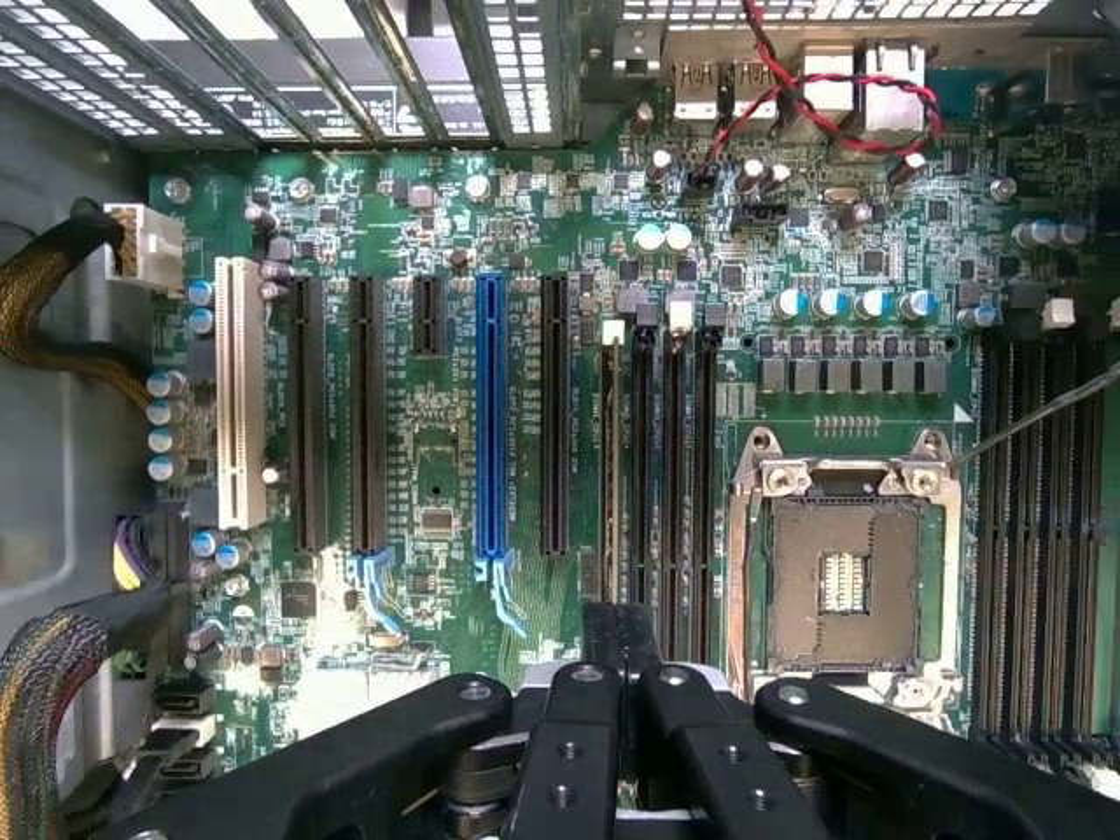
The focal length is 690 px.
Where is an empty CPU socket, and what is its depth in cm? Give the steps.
Location: (844, 580)
Edge pixels: (842, 668), (845, 499)
Size in pixels = sqrt((845 - 842)^2 + (668 - 499)^2) = 169 px
Physical size: about 5.7 cm
Distance from the camera = focal length * physical size / size in pixels = 690 * 5.7 / 169 = 23.3 cm
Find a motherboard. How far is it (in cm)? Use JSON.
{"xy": [440, 440], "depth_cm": 22.7}
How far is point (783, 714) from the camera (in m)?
0.098
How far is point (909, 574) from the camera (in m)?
0.226
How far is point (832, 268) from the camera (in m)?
0.222
